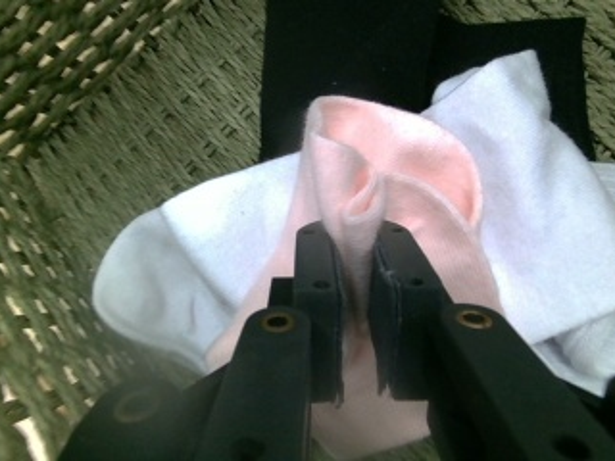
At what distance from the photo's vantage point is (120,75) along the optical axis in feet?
0.621

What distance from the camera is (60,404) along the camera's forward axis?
4.73 inches

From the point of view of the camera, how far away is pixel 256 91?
0.578 ft

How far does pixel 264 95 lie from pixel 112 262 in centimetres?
8.7

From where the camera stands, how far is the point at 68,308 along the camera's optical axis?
0.501 ft

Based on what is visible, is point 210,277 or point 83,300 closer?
point 210,277

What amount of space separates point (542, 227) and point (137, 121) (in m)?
0.166

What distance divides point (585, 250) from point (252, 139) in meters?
0.125

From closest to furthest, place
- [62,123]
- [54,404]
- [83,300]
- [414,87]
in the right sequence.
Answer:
[54,404] < [414,87] < [83,300] < [62,123]

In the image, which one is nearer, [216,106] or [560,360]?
[560,360]

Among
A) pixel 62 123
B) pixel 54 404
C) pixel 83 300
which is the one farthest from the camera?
pixel 62 123

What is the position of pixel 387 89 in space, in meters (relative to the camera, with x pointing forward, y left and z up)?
(0.138, -0.027, 0.047)

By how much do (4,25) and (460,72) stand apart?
0.514 ft

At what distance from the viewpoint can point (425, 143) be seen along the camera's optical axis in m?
0.104

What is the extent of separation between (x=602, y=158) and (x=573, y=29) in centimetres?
4.6

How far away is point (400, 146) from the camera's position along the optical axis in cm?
10.7

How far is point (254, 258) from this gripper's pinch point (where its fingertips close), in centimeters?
3.2

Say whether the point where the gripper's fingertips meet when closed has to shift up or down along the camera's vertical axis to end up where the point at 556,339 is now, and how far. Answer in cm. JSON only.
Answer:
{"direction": "down", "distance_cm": 2.6}

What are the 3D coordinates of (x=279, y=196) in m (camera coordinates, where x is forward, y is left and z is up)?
(0.133, 0.009, 0.011)

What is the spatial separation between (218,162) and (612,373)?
0.510 ft

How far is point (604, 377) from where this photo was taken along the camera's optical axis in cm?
12.1

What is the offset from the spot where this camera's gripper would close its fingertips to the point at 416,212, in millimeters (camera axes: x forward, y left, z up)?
(-9, -17, 11)

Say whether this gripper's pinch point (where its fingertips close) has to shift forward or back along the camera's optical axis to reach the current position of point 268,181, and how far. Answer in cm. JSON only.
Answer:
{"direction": "forward", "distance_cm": 2.1}

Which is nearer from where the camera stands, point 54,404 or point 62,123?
point 54,404

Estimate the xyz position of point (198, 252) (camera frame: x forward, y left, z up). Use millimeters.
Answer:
(130, 33, -7)

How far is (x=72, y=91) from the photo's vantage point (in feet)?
0.591

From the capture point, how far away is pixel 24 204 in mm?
174
